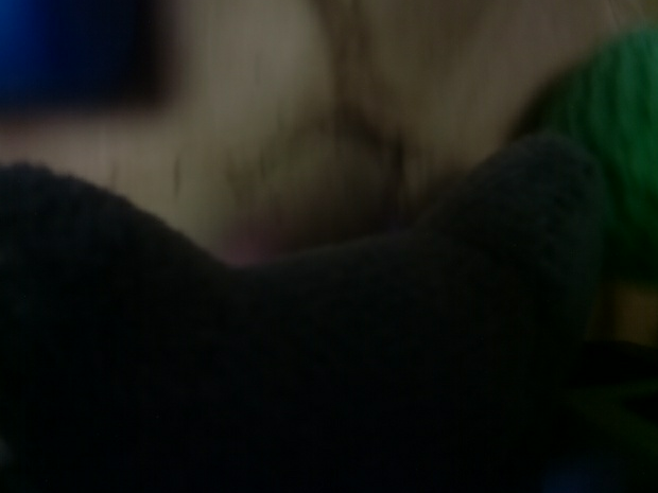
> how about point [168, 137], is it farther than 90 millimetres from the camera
no
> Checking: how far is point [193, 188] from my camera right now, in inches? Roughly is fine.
2 inches
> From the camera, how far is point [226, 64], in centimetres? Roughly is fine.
5 centimetres
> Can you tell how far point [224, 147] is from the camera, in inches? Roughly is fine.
2 inches
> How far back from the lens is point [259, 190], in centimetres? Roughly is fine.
6 centimetres
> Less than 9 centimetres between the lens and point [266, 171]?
yes
